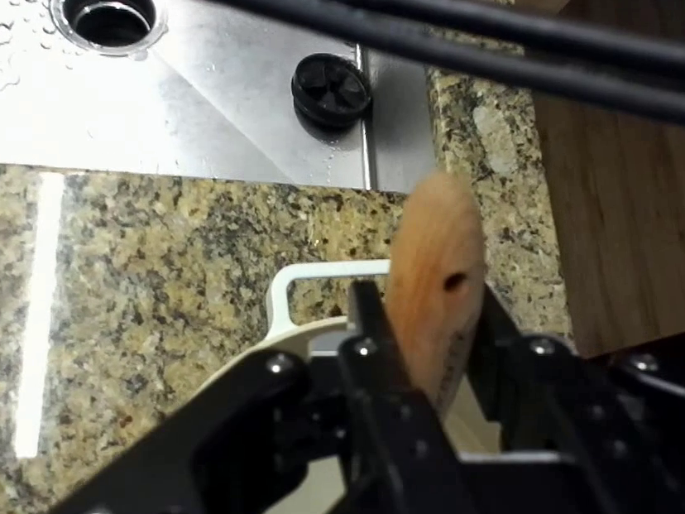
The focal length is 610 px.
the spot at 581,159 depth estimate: 1692 mm.
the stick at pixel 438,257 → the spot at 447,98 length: 393 mm.
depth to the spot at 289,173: 620 mm.
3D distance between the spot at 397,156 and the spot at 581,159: 1273 mm.
